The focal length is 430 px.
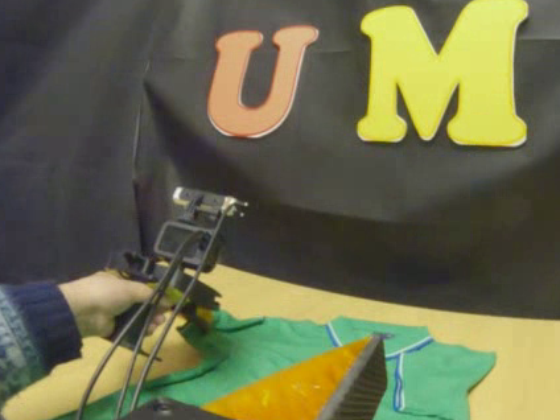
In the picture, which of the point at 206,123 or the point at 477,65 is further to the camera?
the point at 206,123

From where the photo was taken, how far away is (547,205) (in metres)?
0.599

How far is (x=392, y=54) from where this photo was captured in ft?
2.460

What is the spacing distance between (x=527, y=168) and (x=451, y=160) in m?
0.141

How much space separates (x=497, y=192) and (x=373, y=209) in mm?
249

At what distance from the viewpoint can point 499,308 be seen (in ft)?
2.300

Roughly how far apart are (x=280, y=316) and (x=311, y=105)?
48.7 centimetres

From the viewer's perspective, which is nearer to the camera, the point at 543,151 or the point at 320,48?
the point at 543,151

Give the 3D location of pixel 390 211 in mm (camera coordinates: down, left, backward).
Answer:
(4, -211, -790)

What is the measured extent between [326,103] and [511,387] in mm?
690

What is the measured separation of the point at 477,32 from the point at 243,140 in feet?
1.945

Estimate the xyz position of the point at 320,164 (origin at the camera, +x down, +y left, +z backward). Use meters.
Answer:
(-0.106, -0.084, -0.878)

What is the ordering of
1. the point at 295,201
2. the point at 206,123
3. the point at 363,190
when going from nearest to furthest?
the point at 363,190 → the point at 295,201 → the point at 206,123

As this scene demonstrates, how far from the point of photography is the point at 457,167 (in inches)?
27.11

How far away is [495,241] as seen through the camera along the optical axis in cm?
67.7

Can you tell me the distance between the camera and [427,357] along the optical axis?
1.847 ft

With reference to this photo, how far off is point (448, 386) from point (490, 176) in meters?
0.407

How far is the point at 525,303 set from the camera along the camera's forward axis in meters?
0.667

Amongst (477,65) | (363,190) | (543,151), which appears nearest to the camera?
(543,151)

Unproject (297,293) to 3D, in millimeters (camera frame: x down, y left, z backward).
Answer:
(194, -27, -879)

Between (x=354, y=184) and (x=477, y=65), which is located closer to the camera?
(x=477, y=65)

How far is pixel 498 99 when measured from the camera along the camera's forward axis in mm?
618

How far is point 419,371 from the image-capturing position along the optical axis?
1.726 ft
